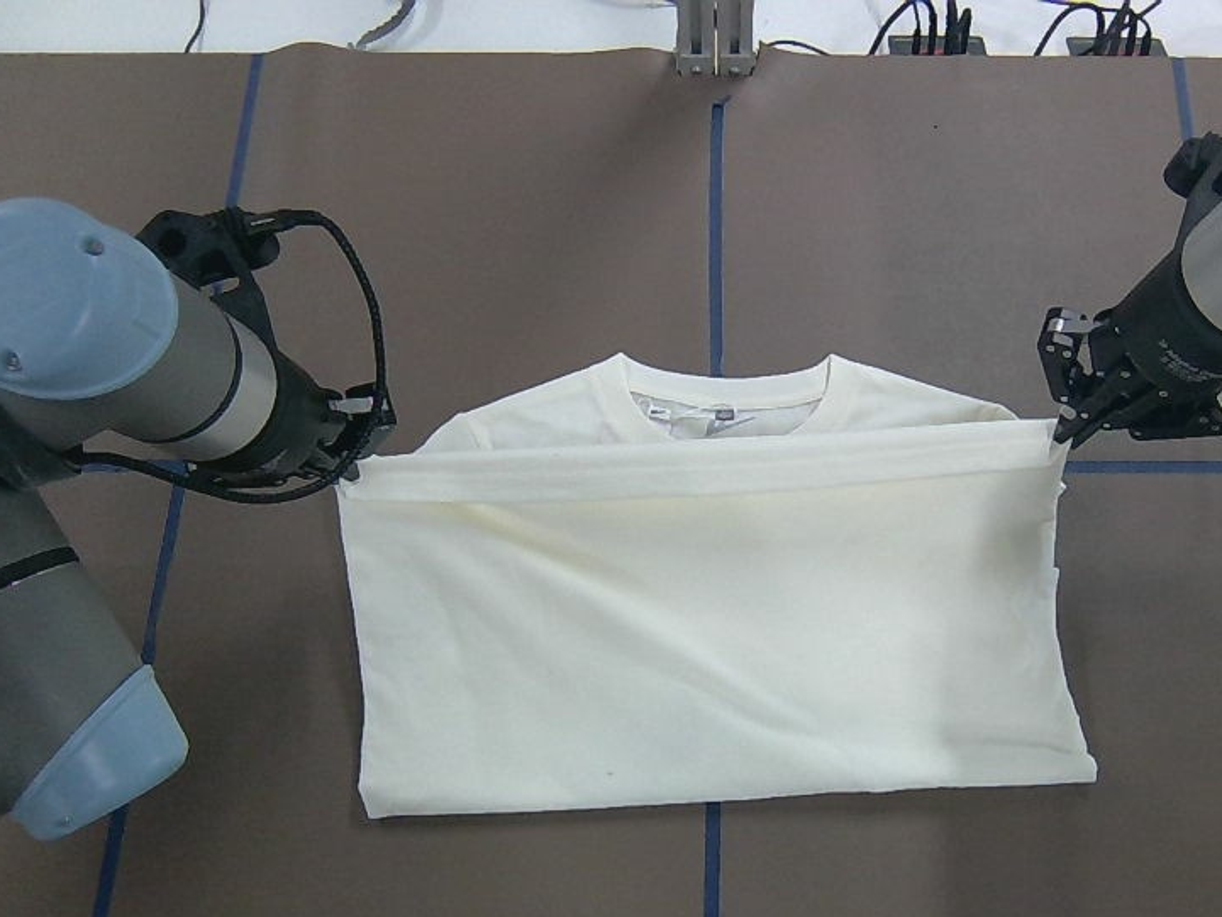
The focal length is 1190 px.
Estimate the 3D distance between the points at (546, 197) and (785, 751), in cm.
51.3
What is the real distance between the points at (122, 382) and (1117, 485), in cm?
67.7
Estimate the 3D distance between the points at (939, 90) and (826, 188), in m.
0.147
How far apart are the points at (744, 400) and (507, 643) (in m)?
0.263
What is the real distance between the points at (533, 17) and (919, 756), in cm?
86.9
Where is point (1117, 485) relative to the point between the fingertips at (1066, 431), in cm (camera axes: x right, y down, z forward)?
6.9, 2.4, 11.1
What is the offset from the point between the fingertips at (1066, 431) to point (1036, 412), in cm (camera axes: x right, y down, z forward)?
1.3, -3.5, 13.5
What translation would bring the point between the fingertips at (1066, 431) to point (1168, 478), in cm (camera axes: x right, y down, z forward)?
10.8, 1.9, 11.4
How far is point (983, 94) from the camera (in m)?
1.030
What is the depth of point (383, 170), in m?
0.991
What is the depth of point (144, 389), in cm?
49.4
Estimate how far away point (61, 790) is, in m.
0.490
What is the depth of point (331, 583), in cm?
85.7
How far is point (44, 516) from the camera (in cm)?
51.3
